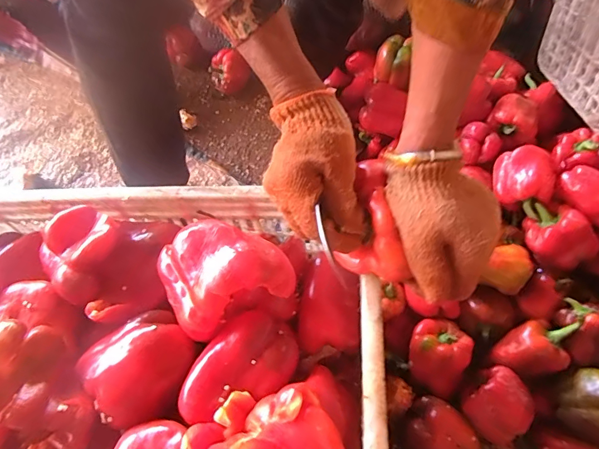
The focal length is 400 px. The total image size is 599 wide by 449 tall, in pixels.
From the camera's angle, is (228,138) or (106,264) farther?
(228,138)

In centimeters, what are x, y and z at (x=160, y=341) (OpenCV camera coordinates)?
(-13.8, 11.6, 39.4)

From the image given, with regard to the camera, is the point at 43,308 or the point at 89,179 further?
the point at 89,179

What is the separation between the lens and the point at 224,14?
12.75 inches

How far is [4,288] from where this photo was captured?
0.430 metres

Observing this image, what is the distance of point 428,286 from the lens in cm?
31.4

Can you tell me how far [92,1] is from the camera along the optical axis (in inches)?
16.29

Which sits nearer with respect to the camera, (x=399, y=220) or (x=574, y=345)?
(x=399, y=220)

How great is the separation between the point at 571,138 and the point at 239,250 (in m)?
0.663

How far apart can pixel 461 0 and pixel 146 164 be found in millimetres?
510

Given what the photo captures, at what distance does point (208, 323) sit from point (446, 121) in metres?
0.279

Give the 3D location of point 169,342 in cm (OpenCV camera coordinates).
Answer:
(-13.0, 11.8, 39.7)

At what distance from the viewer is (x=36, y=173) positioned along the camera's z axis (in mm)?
823

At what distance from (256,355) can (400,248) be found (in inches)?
6.92

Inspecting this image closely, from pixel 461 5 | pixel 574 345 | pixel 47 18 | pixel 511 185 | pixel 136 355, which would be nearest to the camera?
pixel 461 5

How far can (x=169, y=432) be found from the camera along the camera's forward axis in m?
0.357

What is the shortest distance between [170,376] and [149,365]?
2.3 cm

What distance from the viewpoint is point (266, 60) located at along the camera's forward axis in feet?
1.087

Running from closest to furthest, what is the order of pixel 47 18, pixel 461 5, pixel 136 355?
pixel 461 5 < pixel 136 355 < pixel 47 18

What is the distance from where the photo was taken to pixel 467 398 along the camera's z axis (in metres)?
0.595

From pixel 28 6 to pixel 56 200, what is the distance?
0.895 m

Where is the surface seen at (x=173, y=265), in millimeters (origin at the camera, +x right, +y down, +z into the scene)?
(-130, 42, 408)

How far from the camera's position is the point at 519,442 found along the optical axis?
0.595m
